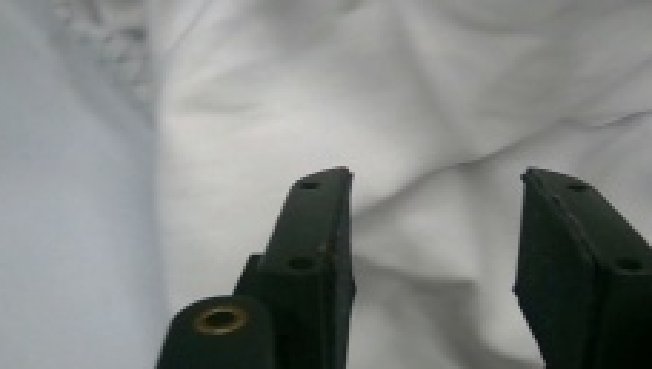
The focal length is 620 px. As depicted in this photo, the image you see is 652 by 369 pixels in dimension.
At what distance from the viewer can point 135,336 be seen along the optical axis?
0.510 ft

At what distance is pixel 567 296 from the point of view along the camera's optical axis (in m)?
0.075

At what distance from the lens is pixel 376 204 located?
0.435 ft

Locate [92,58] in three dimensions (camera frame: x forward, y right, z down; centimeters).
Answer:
(18.9, -6.7, -3.7)

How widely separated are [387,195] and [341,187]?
0.044 meters

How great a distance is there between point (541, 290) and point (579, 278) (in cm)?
1.2

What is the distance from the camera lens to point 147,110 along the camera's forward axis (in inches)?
7.11

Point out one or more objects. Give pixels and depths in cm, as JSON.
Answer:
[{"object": "smooth white fabric", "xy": [493, 70], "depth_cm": 16.8}]

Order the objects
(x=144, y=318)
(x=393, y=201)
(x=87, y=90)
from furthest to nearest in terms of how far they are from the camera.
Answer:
(x=87, y=90) > (x=144, y=318) > (x=393, y=201)

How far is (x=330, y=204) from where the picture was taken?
0.277ft

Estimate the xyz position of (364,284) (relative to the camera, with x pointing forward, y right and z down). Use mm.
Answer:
(143, 9, 23)

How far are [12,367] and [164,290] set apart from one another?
0.039 meters

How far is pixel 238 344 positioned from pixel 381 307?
0.082 m

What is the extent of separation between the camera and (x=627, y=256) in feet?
0.226

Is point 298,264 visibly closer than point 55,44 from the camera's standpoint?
Yes

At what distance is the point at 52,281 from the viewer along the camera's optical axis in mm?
163

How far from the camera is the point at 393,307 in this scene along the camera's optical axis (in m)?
0.142

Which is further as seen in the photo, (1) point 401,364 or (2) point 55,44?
(2) point 55,44
